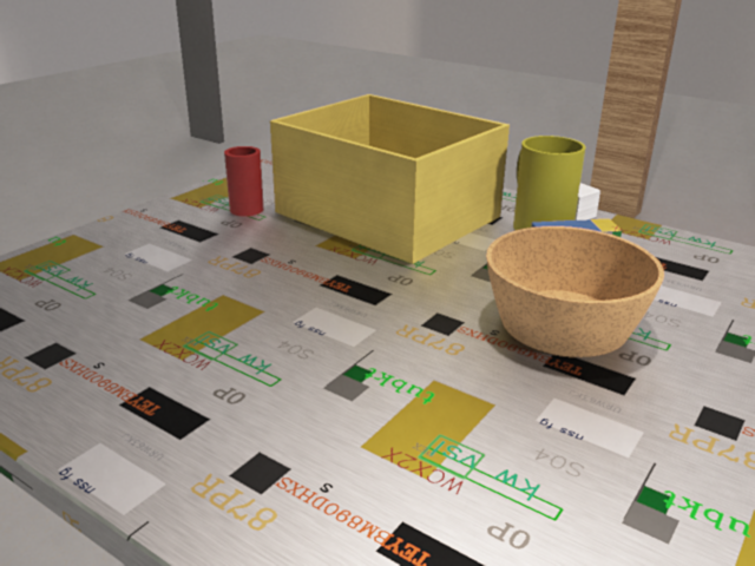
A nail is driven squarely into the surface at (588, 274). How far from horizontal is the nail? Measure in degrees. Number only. 19
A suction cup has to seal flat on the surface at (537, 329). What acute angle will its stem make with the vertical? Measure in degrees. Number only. 71
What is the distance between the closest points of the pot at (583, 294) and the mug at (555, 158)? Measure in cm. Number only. 10
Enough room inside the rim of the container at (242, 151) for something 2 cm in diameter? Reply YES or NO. YES
